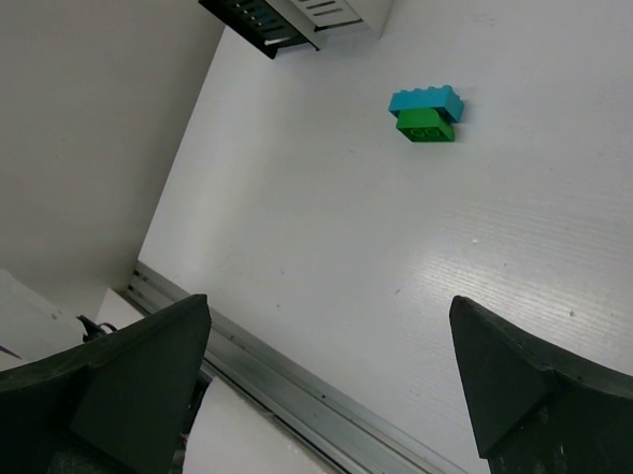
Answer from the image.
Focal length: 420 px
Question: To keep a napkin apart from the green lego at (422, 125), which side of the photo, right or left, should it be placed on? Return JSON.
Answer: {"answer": "left"}

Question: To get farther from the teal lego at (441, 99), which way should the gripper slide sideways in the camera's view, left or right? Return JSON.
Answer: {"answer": "left"}

